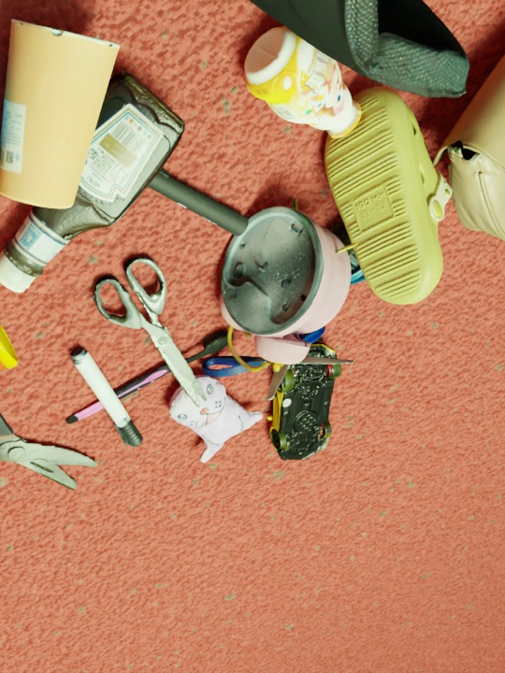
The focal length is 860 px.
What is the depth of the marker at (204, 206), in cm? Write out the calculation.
Edges: (153, 177), (245, 228)
True size parallel to the image plane ≈ 9.3 cm
Size in the image = √((245 − 153)² + (228 − 177)²) = 105 px
Depth = focal length × true size ÷ size in the image = 860 × 9.3 ÷ 105 = 76.2 cm
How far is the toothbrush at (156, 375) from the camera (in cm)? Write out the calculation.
Edges: (68, 423), (225, 333)
True size parallel to the image plane ≈ 18.1 cm
Size in the image = √((225 − 68)² + (423 − 333)²) = 181 px
Depth = focal length × true size ÷ size in the image = 860 × 18.1 ÷ 181 = 86.0 cm
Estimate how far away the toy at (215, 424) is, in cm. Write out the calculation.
Edges: (200, 461), (262, 413)
True size parallel to the image plane ≈ 8.2 cm
Size in the image = √((262 − 200)² + (461 − 413)²) = 78 px
Depth = focal length × true size ÷ size in the image = 860 × 8.2 ÷ 78 = 90.4 cm
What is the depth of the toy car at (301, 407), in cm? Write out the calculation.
Edges: (314, 343), (295, 459)
True size parallel to the image plane ≈ 12.9 cm
Size in the image = √((314 − 295)² + (459 − 343)²) = 118 px
Depth = focal length × true size ÷ size in the image = 860 × 12.9 ÷ 118 = 94.0 cm
